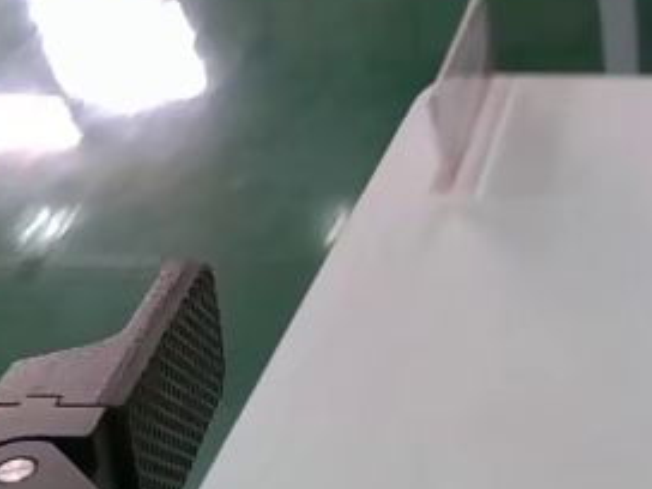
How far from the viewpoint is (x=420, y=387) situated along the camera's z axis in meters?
0.735

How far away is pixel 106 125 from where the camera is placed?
2640mm

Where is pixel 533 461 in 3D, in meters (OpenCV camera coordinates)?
(0.137, 0.143, 0.673)

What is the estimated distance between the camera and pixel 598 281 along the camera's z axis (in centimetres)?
79.5

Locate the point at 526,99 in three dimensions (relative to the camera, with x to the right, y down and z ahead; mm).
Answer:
(196, -141, 1001)

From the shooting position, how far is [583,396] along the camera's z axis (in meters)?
0.707

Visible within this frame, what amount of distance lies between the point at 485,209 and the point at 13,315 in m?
1.510

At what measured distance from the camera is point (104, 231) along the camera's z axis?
2.332 meters

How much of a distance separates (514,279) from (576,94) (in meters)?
0.279

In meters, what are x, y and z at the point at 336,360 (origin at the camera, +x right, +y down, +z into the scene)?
(0.010, 0.084, 0.765)

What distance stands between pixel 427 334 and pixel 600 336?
0.419ft

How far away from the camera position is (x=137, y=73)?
2.814m

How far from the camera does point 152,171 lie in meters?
2.471

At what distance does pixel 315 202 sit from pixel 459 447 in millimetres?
1611

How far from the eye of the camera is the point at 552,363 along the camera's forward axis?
73.4cm

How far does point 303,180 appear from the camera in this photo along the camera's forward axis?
234.8 centimetres

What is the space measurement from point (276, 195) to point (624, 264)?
1.558 m
